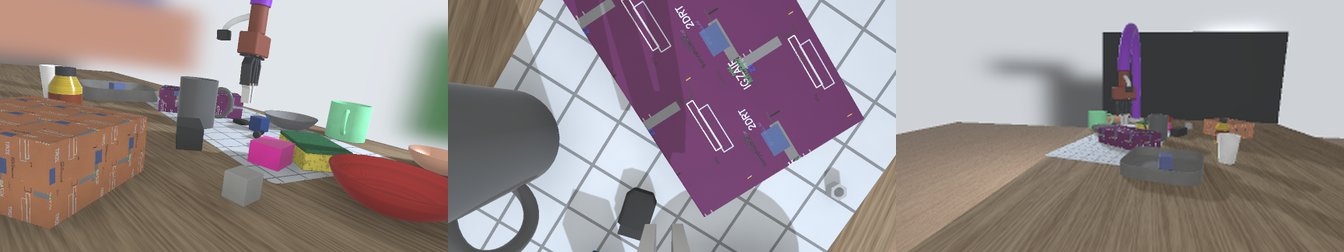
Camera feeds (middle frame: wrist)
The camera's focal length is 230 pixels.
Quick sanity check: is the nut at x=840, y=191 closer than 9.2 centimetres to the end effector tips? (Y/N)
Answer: N
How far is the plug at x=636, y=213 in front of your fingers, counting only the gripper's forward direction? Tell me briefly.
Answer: The plug at x=636, y=213: 3.9 centimetres.
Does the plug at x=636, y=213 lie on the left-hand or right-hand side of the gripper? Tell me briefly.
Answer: Left.
